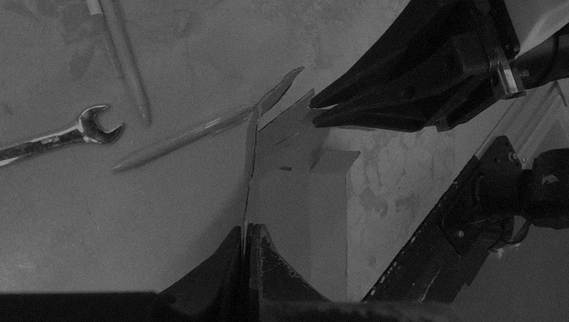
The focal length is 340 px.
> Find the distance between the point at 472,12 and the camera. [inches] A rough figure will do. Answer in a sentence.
From where the picture was taken, the point at 472,12 is about 7 in away.
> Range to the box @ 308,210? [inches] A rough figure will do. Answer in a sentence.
The camera is separated from the box @ 308,210 by 15 in.
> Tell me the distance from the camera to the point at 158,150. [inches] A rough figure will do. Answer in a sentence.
Measured from the camera, the point at 158,150 is 12 in away.
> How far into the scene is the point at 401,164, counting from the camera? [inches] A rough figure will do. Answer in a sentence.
The distance between the camera and the point at 401,164 comes out to 18 in.
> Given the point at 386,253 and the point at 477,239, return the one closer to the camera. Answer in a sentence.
The nearer to the camera, of the point at 386,253 and the point at 477,239, is the point at 386,253.
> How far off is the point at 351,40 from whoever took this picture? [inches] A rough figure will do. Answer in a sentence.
The point at 351,40 appears at a camera distance of 17 in.
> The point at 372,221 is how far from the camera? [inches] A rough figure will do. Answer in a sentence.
The point at 372,221 has a depth from the camera of 16 in.
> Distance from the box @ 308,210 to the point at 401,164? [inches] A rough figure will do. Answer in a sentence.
The straight-line distance between the point at 401,164 and the box @ 308,210 is 6 in.
